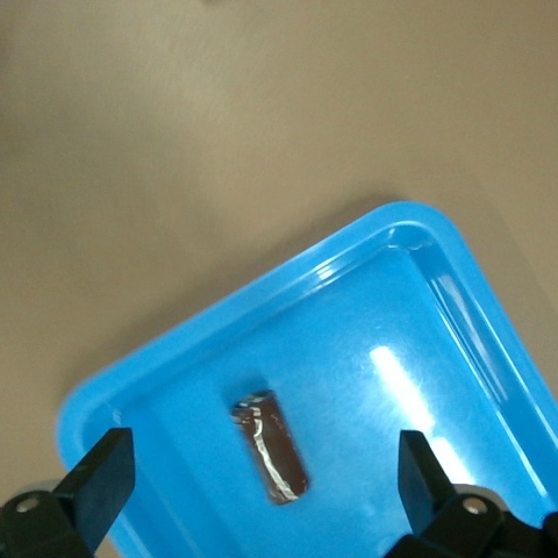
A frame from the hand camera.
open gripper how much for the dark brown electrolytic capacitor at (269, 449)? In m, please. 0.024
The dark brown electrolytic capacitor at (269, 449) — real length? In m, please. 0.067
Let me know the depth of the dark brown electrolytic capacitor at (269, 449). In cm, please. 26.9
